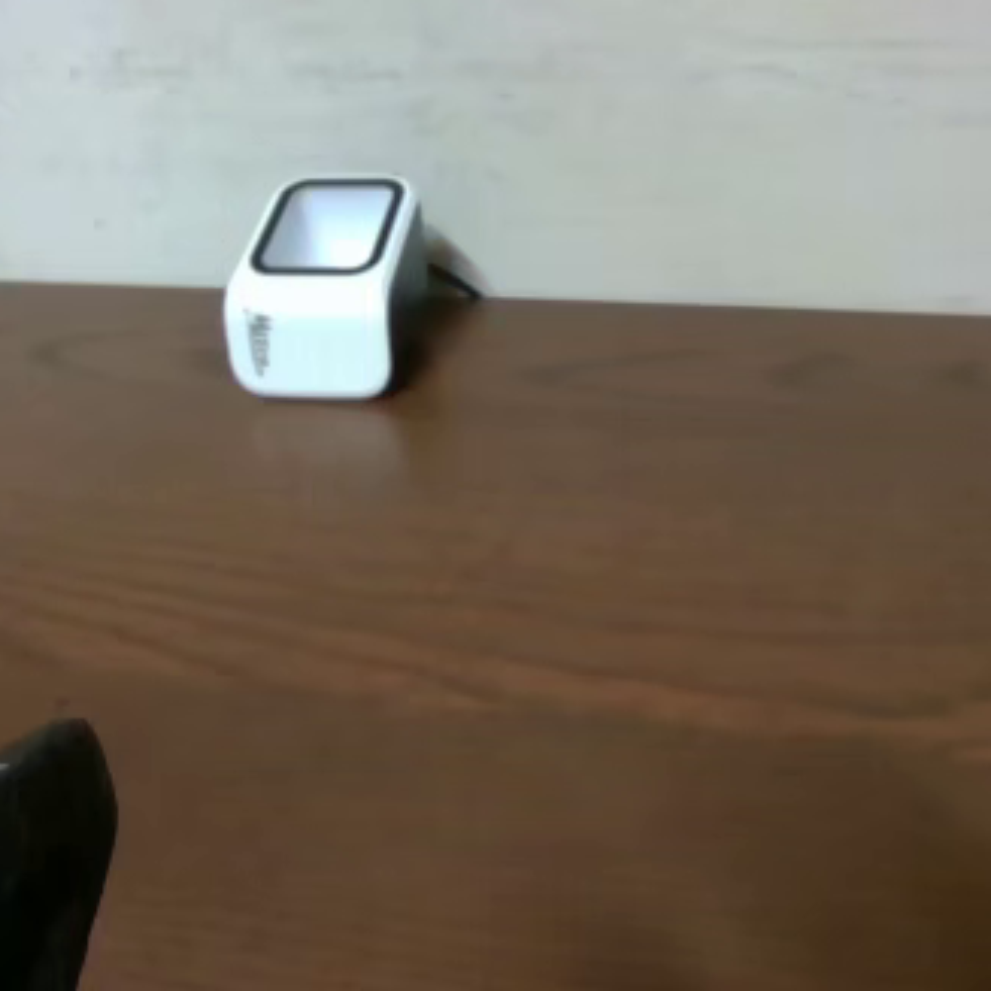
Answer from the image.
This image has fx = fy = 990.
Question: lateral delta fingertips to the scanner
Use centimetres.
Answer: 13.4 centimetres to the left

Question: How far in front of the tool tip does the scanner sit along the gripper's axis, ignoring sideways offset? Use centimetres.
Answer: 40.5 centimetres

